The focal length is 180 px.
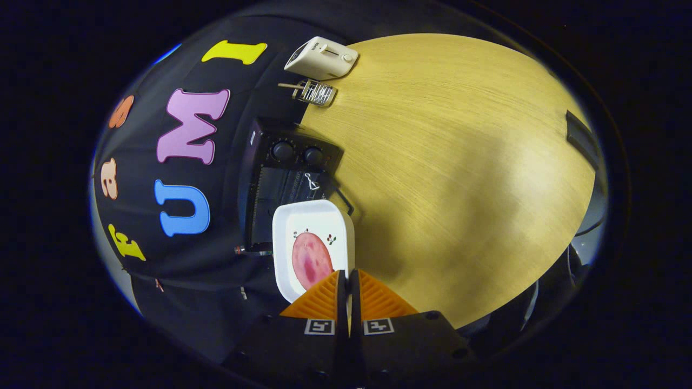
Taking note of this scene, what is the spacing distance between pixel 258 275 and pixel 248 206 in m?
0.917

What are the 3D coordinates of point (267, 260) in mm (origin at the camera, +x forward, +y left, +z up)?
(976, 529, -424)

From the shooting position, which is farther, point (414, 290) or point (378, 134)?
point (378, 134)

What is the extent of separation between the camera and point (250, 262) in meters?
0.915

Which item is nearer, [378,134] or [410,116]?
[410,116]

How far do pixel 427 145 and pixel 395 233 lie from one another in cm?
17.4

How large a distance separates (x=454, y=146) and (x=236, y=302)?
1243 mm

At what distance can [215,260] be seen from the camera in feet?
2.531

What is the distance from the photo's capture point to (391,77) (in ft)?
0.885

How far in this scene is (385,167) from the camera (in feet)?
0.988

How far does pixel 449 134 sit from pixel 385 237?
22.4 centimetres

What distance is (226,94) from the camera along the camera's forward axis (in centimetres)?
43.5

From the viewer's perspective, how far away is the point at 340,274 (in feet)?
0.447

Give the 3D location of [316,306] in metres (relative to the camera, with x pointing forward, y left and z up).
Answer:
(0.089, 0.021, -0.073)

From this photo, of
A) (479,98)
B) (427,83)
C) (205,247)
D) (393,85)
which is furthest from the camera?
(205,247)

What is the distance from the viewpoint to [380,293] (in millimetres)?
103

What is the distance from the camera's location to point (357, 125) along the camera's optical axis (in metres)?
0.346
